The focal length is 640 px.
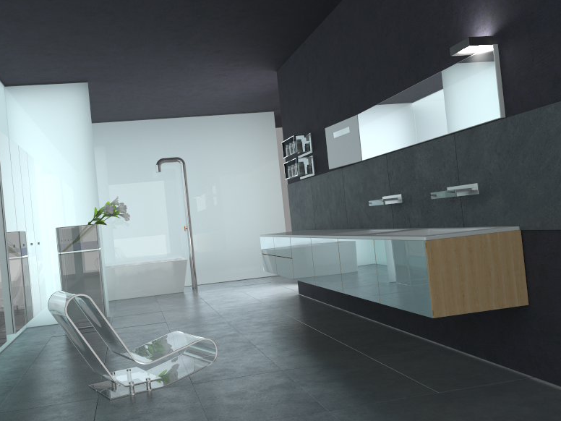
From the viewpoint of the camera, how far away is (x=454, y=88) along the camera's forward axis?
17.1 feet

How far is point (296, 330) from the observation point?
7385mm

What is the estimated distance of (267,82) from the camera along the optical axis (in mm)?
11690

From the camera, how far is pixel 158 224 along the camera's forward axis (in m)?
14.1

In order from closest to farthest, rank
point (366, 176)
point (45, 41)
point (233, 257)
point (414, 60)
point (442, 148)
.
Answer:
point (442, 148)
point (414, 60)
point (366, 176)
point (45, 41)
point (233, 257)

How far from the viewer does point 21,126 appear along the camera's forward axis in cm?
989

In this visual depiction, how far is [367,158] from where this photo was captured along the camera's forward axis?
7162 mm

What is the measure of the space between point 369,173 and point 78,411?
397cm

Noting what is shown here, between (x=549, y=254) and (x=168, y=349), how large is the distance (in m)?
3.11

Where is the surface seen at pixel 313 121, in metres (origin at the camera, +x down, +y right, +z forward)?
(-1.27, 0.46, 9.12)

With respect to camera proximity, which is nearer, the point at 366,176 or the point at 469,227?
the point at 469,227

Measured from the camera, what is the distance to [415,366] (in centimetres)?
526

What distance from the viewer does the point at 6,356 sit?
7.50 m

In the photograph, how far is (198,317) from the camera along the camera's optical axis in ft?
30.3

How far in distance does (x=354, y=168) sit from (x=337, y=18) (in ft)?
6.06

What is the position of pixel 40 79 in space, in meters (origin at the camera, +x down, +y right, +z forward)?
(-2.01, -3.70, 9.73)

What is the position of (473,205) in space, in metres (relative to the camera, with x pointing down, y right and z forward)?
(-0.04, 1.53, 5.14)

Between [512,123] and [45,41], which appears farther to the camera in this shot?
[45,41]

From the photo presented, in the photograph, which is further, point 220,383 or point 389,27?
point 389,27

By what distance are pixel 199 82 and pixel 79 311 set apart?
438 cm

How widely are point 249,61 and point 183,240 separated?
543 cm

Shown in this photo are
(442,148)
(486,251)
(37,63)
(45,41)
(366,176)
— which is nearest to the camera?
(486,251)

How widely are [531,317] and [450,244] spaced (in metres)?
0.80
